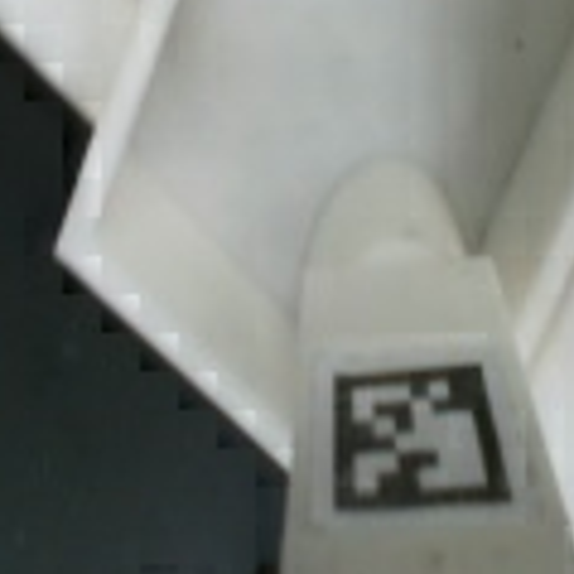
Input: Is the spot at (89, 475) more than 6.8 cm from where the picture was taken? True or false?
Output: true
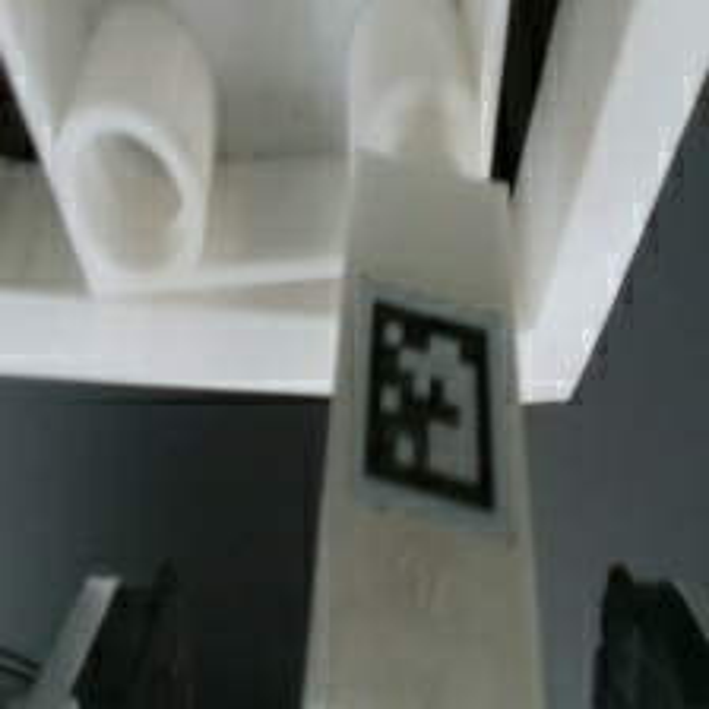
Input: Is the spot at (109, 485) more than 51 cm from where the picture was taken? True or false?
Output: false
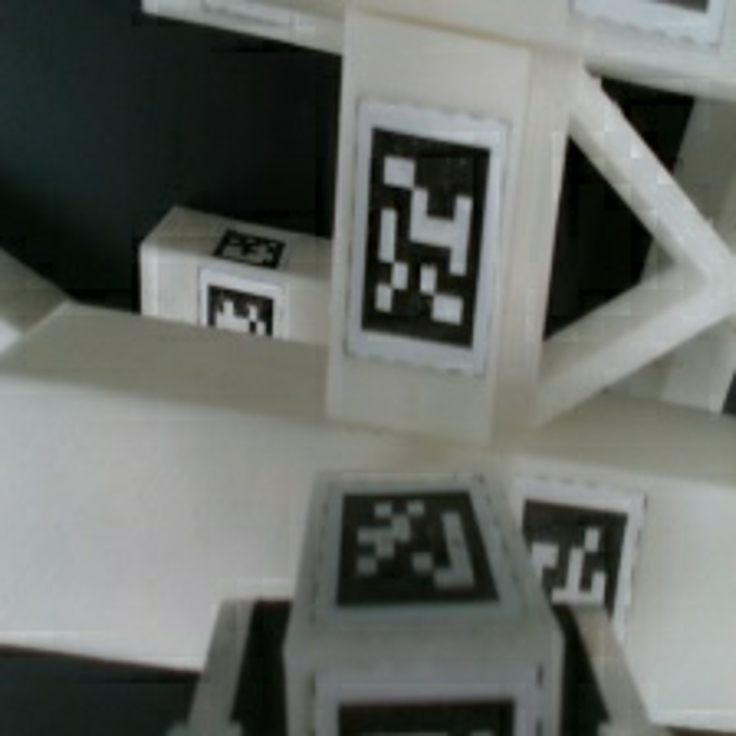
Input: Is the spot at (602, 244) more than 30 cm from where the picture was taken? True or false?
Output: false
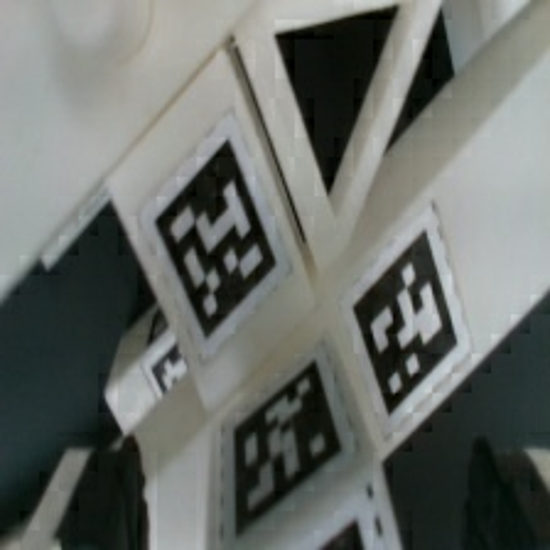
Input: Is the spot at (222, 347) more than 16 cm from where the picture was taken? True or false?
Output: false
